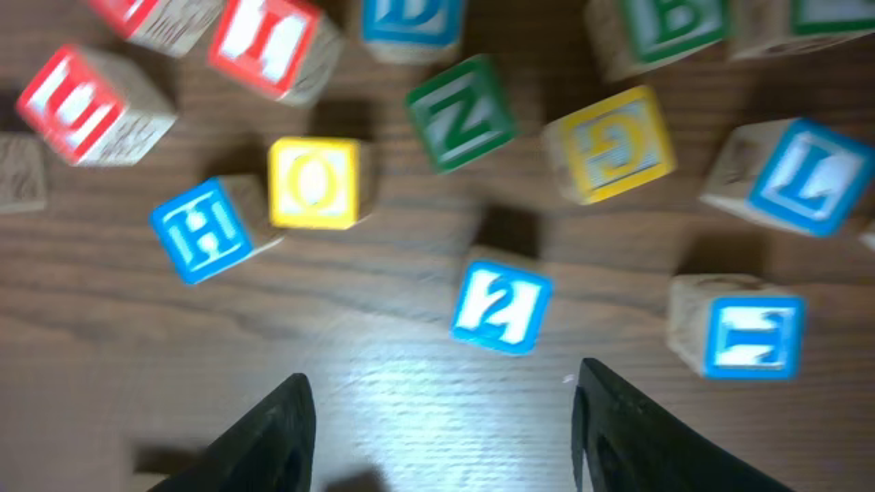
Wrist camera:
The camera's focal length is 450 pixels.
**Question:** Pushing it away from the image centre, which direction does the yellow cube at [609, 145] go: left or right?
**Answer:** right

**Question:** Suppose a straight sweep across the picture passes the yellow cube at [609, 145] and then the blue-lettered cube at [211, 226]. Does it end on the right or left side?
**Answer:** left

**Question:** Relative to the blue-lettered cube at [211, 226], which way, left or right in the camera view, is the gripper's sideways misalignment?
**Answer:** right

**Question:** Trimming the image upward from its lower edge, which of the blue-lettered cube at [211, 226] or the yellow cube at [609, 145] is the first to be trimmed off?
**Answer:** the blue-lettered cube

